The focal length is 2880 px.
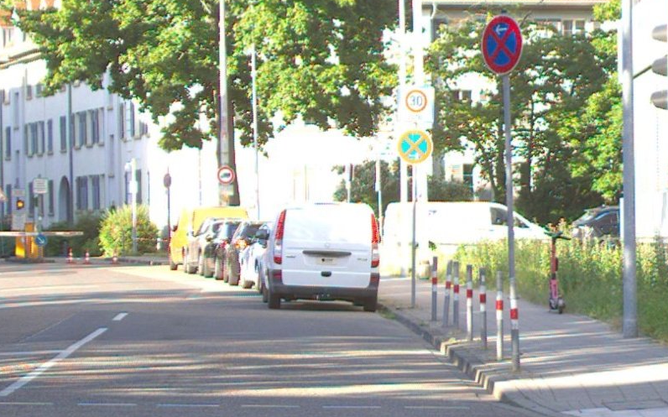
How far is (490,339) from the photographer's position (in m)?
35.2

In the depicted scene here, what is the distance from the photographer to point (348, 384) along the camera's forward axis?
28360 mm

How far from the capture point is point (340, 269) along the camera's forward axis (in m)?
48.1

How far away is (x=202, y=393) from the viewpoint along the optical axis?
26464 millimetres

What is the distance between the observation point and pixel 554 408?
2465 cm

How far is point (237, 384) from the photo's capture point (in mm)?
27992

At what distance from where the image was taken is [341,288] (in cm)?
4798

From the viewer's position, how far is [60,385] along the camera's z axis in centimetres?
2754
